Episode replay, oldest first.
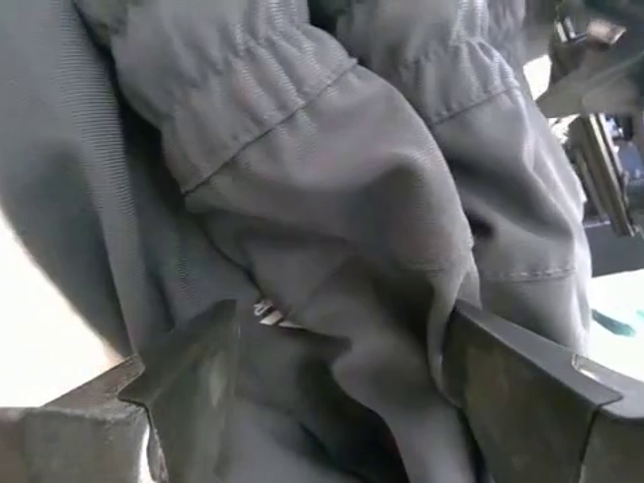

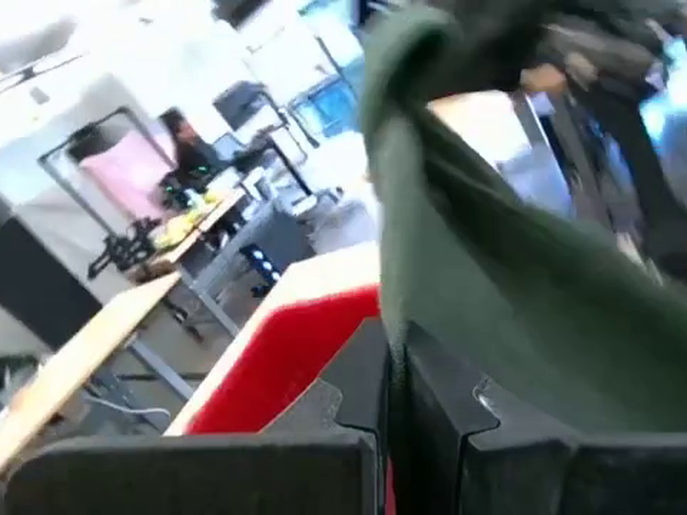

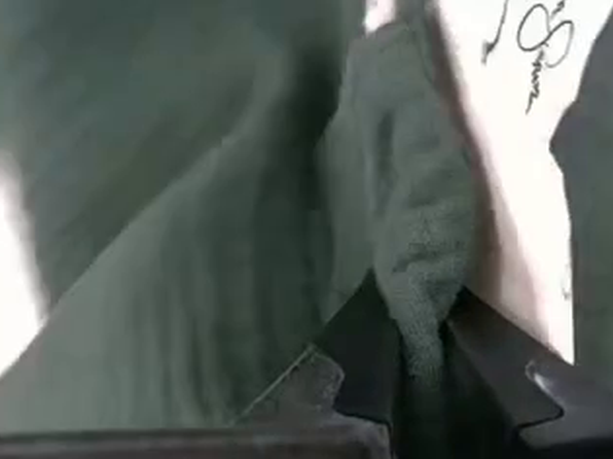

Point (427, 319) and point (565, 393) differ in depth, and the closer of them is point (565, 393).
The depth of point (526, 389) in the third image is 6.5 cm.
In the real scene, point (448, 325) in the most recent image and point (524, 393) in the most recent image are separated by 2.0 cm, point to point.
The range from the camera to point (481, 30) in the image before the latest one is 23.2 cm.
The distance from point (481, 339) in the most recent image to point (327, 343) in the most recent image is 1.9 cm.
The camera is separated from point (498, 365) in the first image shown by 8.2 cm.
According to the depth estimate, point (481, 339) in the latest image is 7.8 cm from the camera.
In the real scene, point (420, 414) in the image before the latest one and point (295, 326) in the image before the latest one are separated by 89.7 cm, point to point.
